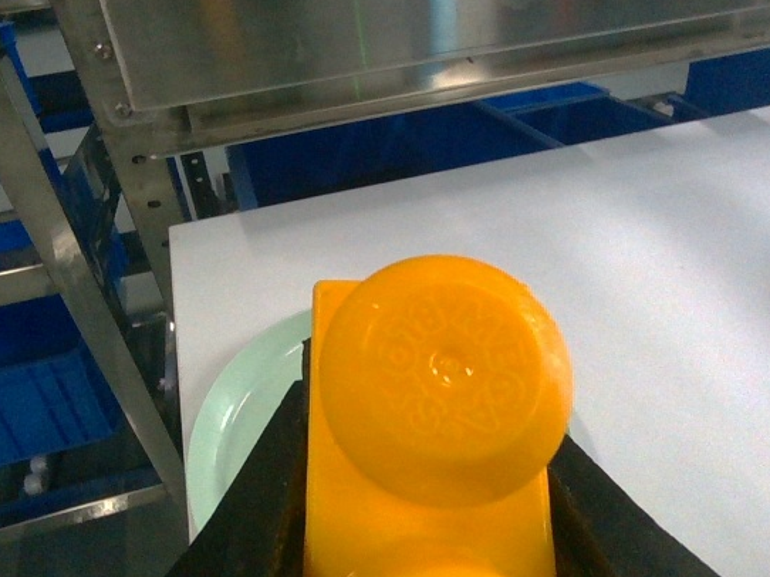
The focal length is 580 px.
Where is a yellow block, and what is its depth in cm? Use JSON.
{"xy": [442, 387], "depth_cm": 6.2}
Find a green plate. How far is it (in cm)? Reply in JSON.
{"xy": [243, 398], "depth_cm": 31.8}
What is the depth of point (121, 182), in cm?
53.4
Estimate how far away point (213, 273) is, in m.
0.41
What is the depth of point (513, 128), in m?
0.72
